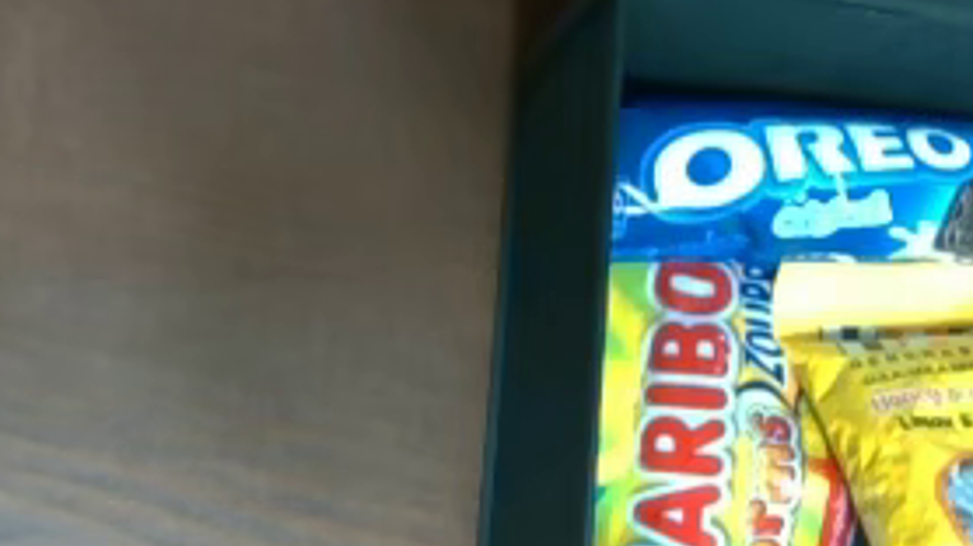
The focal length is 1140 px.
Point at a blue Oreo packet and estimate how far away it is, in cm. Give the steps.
Pixel: (764, 183)
Opposite edges: (887, 117), (887, 257)
Size in the image = 257 - 117 = 140 px
True size ≈ 3.8 cm
Depth = focal length · true size / size in the image = 1140 · 3.8 / 140 = 30.9 cm
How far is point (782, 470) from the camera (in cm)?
31.7
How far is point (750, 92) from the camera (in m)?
0.313
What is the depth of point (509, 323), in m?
0.327
